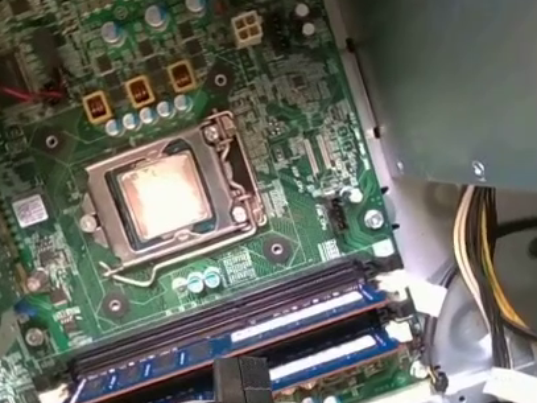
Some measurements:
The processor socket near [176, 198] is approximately 5.1 centimeters in width.
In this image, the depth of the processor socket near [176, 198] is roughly 21.8 centimeters.
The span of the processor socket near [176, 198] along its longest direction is 7.2 centimeters.
